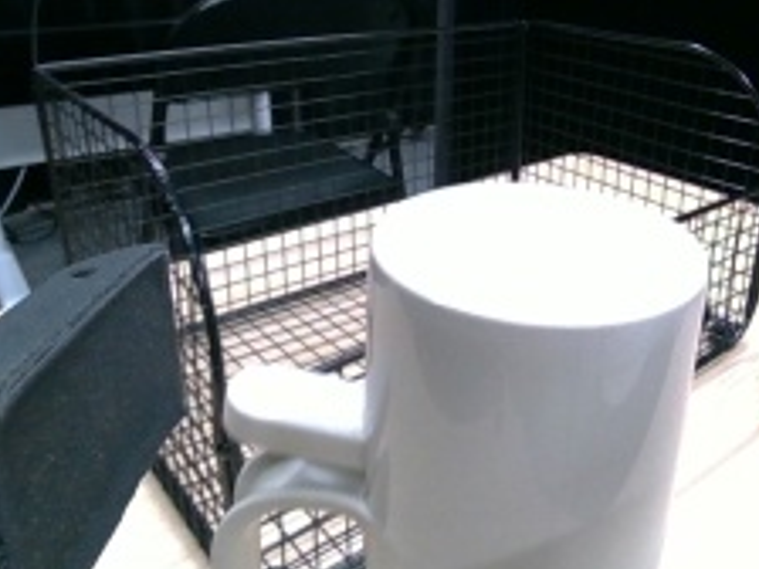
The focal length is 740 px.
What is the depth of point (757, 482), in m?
0.331
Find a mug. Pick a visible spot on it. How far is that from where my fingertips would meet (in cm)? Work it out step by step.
Where the fingertips would meet: at (506, 289), depth ≈ 11.4 cm
Mug: at (523, 411), depth ≈ 10.6 cm
Forward = object depth - fingertip depth = 10.6 - 11.4 = -0.8 cm
Right of the fingertips ≈ 0.2 cm
Down from the fingertips ≈ 1.7 cm
Straight-line distance = √(forward² + right² + down²) = √((-0.8)² + 0.2² + 1.7²) = 1.9 cm
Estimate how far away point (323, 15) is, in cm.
108.9
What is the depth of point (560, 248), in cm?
12.0
